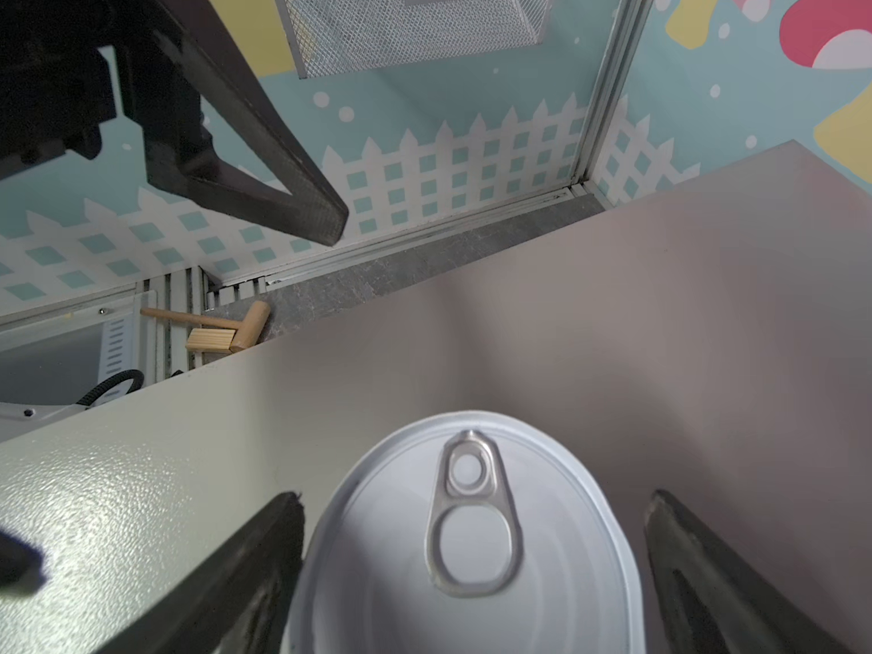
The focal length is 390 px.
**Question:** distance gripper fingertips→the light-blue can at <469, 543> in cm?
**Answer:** 0.6 cm

